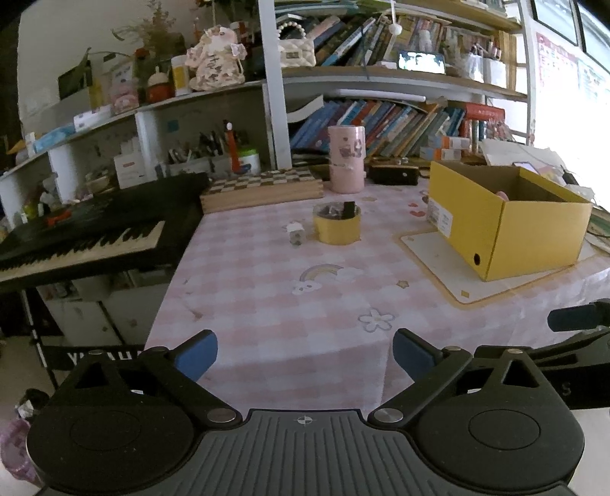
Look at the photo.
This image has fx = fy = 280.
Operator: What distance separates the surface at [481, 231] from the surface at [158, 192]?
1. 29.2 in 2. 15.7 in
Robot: 1
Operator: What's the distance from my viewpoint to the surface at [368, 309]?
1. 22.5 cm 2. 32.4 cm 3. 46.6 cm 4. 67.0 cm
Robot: 2
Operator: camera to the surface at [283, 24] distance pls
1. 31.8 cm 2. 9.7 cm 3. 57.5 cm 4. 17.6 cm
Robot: 3
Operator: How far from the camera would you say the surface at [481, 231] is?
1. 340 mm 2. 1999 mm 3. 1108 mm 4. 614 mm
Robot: 1
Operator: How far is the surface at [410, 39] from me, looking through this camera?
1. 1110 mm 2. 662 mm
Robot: 2
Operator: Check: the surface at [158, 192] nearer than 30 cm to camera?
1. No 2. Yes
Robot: 1
